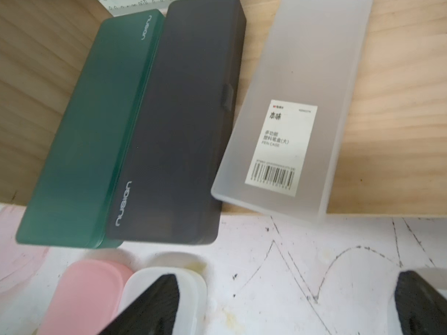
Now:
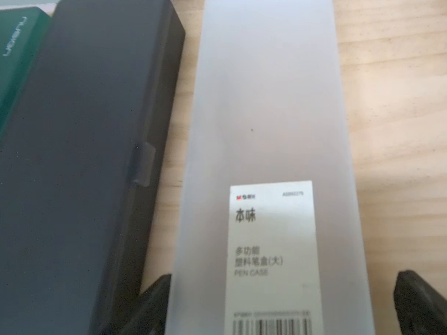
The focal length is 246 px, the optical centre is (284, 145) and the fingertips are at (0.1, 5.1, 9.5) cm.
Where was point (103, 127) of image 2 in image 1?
[204, 76]
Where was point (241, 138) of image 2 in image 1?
[287, 77]
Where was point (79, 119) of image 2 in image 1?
[190, 72]
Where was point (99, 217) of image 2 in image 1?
[206, 123]
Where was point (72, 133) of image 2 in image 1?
[187, 80]
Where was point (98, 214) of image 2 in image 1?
[206, 121]
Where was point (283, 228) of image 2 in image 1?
[294, 126]
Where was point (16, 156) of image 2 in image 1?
[158, 93]
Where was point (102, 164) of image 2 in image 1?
[206, 96]
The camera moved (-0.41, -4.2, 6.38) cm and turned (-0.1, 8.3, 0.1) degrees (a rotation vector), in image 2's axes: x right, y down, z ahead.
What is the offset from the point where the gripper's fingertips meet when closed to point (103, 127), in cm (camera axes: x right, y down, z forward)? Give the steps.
Match in image 1: (204, 76)
Lens distortion: small
Without the rotation = (204, 76) rotated by (0.1, -8.3, -0.1) degrees = (162, 71)
Parallax in x = 162 - 103 = 59 px
Pixels from centre = 162 - 284 = -122 px
Depth = (focal length * move right - pixels from centre * move ahead) / parallax = (246 * (-0.41) - (-122) * 6.38) / 59 = (-100.86 - (-778.36)) / 59 = 677.5 / 59 = 11.5 cm
Right of the camera = (x - centre x) * depth / focal length = (103 - 284) * 11.5 / 246 = -8.5 cm
Down from the camera = (y - centre y) * depth / focal length = (127 - 145) * 11.5 / 246 = -0.8 cm
From the fingertips = (right, down, depth) - fingertips = (-8.5, -0.8, 11.5) - (0.1, 5.1, 9.5) = (-8.6, -5.9, 2.0) cm
Between the fingers? no
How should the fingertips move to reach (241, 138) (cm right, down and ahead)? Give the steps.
Match in image 1: (287, 77)
Lens distortion: small, but non-square pixels can throw off triangulation
Depth by eye: about 10.6 cm
Right of the camera = (x - centre x) * depth / focal length = (241 - 284) * 10.6 / 246 = -1.9 cm
Down from the camera = (y - centre y) * depth / focal length = (138 - 145) * 10.6 / 246 = -0.3 cm
From the fingertips = (right, down, depth) - fingertips = (-1.9, -0.3, 10.6) - (0.1, 5.1, 9.5) = (-2.0, -5.4, 1.1) cm
Between the fingers? no
